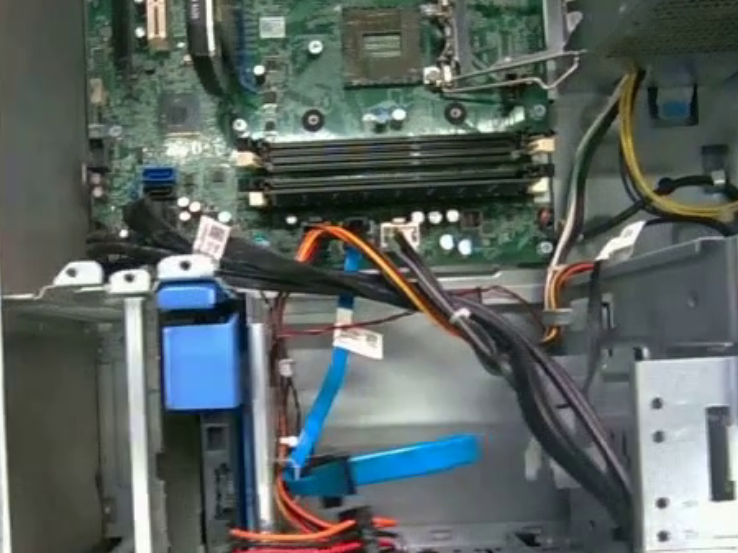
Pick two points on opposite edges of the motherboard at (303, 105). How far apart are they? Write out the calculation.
Physical size ≈ 24.5 cm
Edges: (89, 105), (550, 105)
Size in pixels = 550 - 89 = 461 px
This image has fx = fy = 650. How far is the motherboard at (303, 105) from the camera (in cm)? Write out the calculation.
Depth = focal length * physical size / size in pixels = 650 * 24.5 / 461 = 34.5 cm
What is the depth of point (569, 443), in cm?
23.5
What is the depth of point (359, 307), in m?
0.31
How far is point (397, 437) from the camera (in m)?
0.36
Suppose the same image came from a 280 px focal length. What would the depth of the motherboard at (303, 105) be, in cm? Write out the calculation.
Depth = focal length * physical size / size in pixels = 280 * 24.5 / 461 = 14.9 cm
